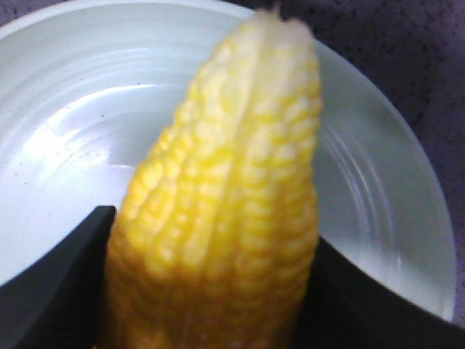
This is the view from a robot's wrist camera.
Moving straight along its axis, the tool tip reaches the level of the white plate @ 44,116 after 1.7 in.
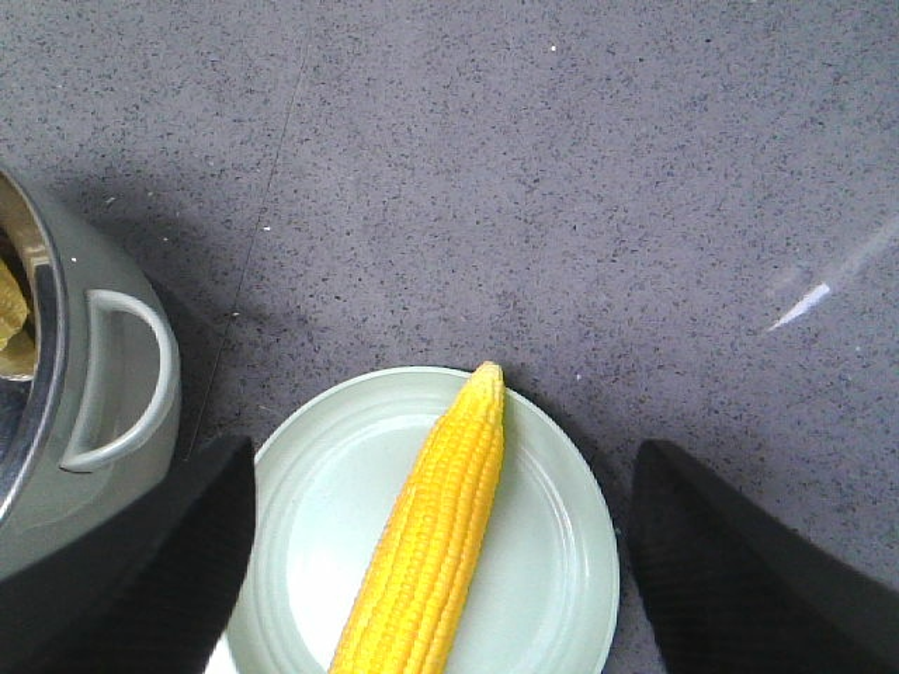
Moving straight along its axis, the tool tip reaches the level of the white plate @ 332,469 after 8.6 in.
